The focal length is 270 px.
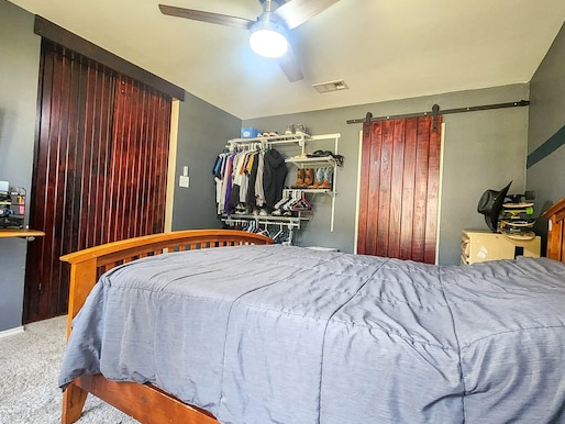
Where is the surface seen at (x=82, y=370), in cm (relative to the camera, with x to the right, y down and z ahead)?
(-74, 60, 109)

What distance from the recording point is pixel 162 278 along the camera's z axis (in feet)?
3.45

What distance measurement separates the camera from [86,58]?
2503mm

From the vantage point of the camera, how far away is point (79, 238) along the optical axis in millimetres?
2595

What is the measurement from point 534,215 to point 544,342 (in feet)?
7.23

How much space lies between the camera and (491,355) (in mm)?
544

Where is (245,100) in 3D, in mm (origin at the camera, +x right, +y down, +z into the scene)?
(-450, -1454, 3478)

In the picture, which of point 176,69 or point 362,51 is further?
point 176,69

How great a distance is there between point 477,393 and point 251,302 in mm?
590

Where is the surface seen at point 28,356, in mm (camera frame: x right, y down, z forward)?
(-1583, 905, 1849)

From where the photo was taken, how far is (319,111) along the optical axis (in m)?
3.59

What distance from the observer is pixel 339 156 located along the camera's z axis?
131 inches

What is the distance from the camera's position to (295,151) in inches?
148

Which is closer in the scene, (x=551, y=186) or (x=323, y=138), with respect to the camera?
(x=551, y=186)

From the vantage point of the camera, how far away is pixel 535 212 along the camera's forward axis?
6.75ft

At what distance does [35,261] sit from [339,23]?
304 cm

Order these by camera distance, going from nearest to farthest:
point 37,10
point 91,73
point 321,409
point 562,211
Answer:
point 321,409 → point 562,211 → point 37,10 → point 91,73

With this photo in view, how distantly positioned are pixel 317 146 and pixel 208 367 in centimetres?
317

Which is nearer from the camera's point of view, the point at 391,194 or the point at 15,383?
the point at 15,383

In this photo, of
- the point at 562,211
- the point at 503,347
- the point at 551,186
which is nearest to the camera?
the point at 503,347

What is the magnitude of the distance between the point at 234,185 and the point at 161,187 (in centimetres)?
85

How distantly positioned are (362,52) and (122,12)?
188 centimetres

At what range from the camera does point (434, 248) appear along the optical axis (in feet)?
9.44
